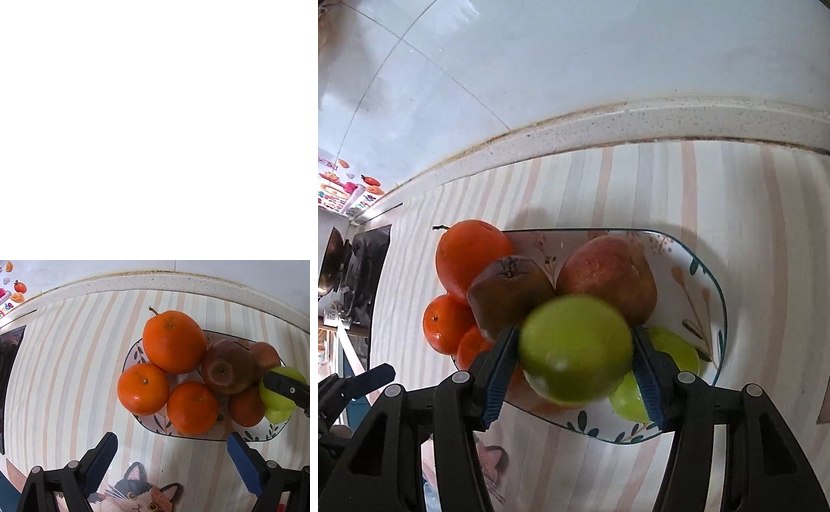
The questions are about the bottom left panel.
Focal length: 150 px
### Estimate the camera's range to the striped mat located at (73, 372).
Close to 249 millimeters.

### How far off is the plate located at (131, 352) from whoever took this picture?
Around 211 millimeters.

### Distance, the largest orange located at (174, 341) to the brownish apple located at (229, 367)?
Around 63 millimeters, point to point.

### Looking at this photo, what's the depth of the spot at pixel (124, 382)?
I'd estimate 164 millimeters.

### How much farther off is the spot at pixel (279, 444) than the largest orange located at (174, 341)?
The spot at pixel (279, 444) is 26 millimeters farther back.

